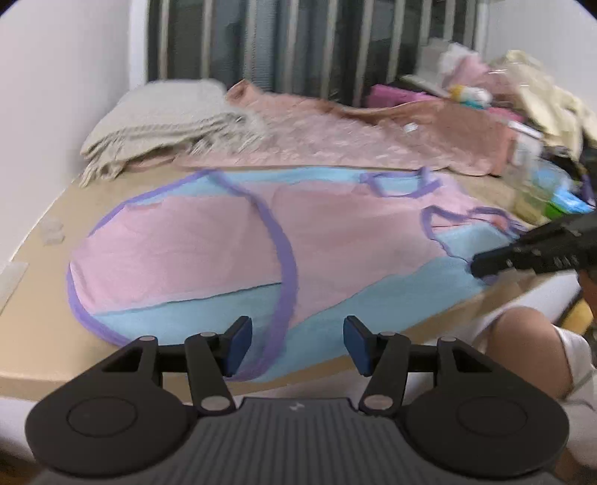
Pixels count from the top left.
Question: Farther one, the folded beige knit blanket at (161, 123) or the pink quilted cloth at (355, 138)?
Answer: The pink quilted cloth.

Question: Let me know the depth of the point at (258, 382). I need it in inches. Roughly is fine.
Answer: Roughly 6 in.

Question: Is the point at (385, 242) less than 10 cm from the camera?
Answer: Nope.

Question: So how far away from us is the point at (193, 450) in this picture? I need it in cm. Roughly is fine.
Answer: Roughly 4 cm.

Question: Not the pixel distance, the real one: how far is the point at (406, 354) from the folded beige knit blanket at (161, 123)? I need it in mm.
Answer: Roughly 476 mm.

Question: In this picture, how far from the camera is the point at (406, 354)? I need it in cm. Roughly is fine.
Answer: Roughly 8 cm.

